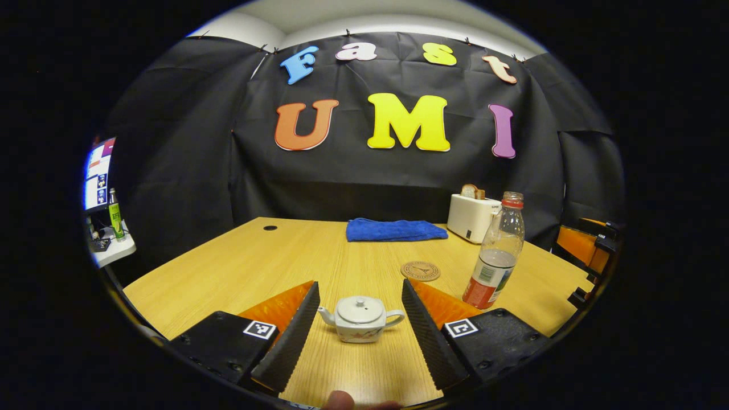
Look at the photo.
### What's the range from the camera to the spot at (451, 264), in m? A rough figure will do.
Roughly 0.37 m from the viewpoint.

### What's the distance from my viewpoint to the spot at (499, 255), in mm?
Roughly 173 mm from the viewpoint.

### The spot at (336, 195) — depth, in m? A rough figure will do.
Maybe 0.69 m.

